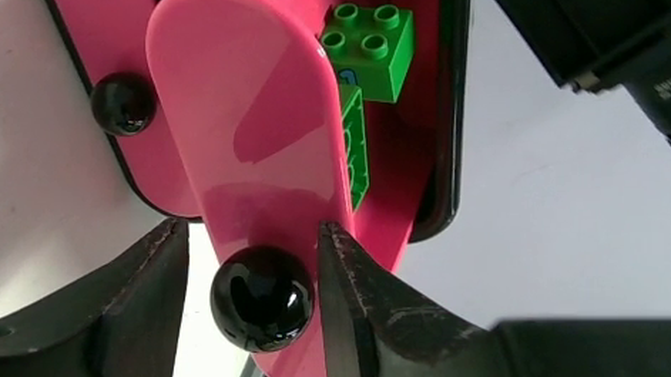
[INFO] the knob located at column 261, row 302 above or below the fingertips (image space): below
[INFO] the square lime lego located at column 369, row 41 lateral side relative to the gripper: right
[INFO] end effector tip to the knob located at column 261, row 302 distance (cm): 2.0
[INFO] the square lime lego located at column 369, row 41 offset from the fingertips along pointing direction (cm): 7.8
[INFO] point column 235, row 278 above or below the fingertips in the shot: below
